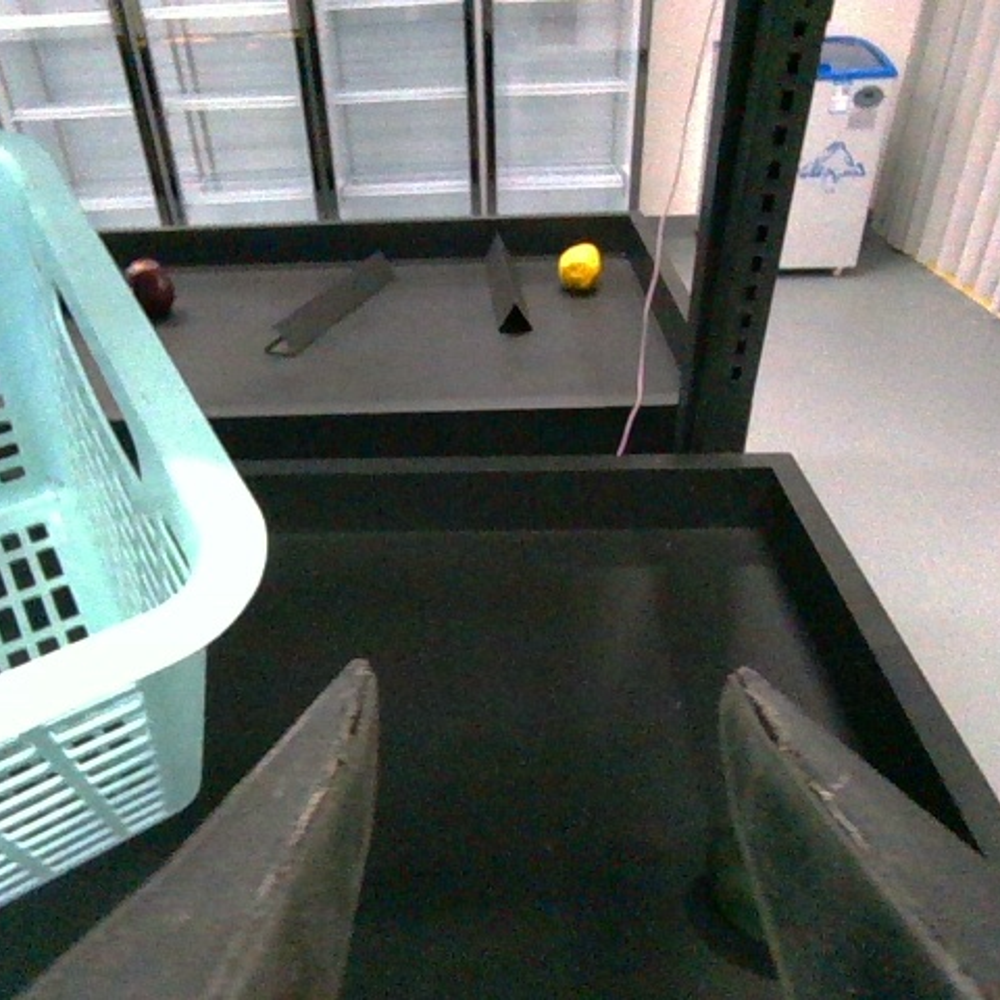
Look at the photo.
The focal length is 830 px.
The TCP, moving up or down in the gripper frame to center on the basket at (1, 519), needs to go 14.6 cm down.
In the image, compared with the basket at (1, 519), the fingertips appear lower.
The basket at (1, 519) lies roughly 41.0 cm from the fingertips.
